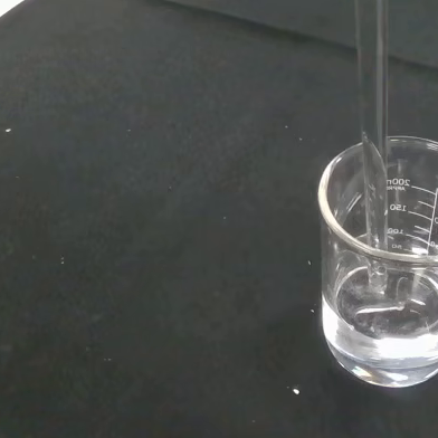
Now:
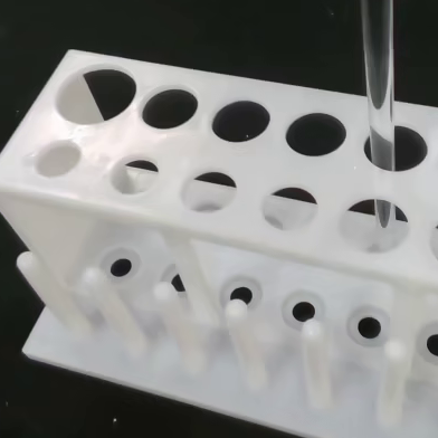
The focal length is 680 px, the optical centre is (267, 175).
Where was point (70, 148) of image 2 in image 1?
out of view
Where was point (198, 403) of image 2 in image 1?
out of view
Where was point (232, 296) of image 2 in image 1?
out of view
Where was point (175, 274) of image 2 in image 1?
out of view
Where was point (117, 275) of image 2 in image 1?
out of view
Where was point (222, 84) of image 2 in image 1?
out of view
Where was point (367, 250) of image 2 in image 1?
out of view
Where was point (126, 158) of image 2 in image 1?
out of view
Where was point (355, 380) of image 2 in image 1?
out of view
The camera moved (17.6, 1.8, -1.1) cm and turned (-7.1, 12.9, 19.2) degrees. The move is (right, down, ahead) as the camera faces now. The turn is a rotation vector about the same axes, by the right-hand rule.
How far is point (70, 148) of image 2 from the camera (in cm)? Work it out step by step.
In image 1: out of view, so can't triangulate
Depth by eye ≈ 25.4 cm
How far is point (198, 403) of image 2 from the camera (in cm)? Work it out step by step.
In image 1: out of view, so can't triangulate
Depth by eye ≈ 27.5 cm
